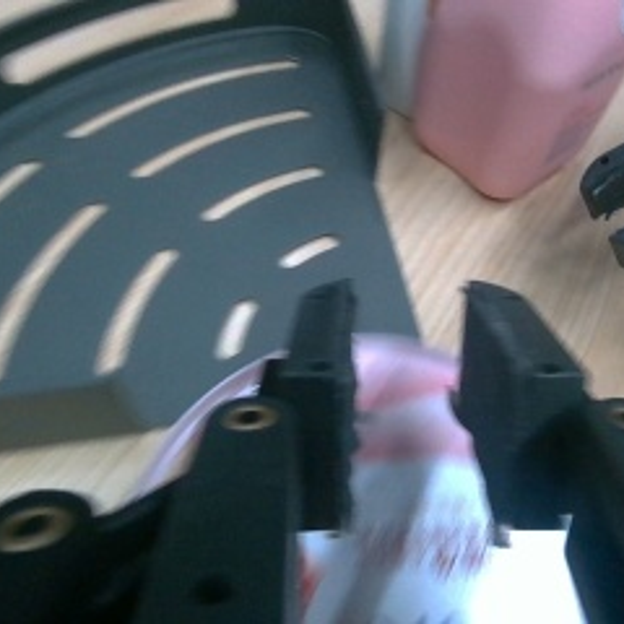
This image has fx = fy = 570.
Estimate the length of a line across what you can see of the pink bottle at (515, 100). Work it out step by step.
True span ≈ 8.0 cm
Endpoints: (414, 100), (609, 100)
Apparent span = 609 - 414 = 195 px
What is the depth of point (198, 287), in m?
0.22
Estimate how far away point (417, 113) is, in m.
0.26
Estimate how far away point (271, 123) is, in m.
0.27
